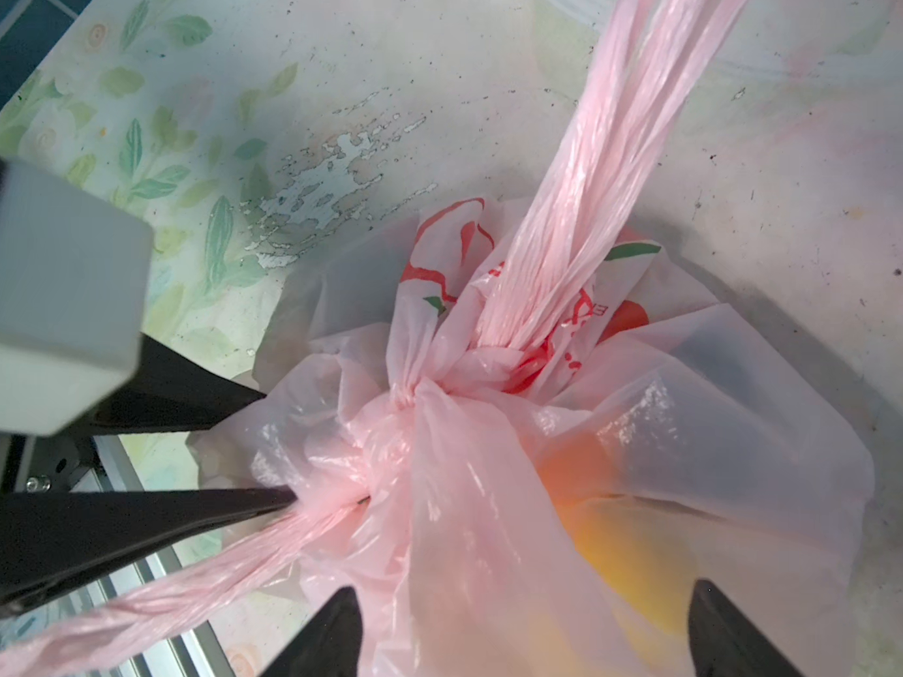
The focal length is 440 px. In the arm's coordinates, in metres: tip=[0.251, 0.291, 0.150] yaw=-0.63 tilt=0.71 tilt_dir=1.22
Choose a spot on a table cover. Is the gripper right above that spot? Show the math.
Table cover: at (898, 182)
Spot straight below the gripper: (576, 516)
Gap right in the image ≈ 0.162 m
Gap up in the image ≈ 0.151 m
Image right, in the arm's axes = (cos(yaw), sin(yaw)) = (cos(-0.63), sin(-0.63)) = (0.808, -0.589)
Image up, in the arm's axes = (-sin(yaw), cos(yaw)) = (0.589, 0.808)
Move = gap right × image right + gap up × image up = 0.162 × (0.808, -0.589) + 0.151 × (0.589, 0.808) = (0.220, 0.027) m
New position = tip + move = (0.251, 0.291) + (0.220, 0.027) = (0.471, 0.318) m
Distance to move = √(0.220² + 0.027²) = 0.222 m
Lined up (within 0.02 m)? 0.222 ≥ 0.02, so no
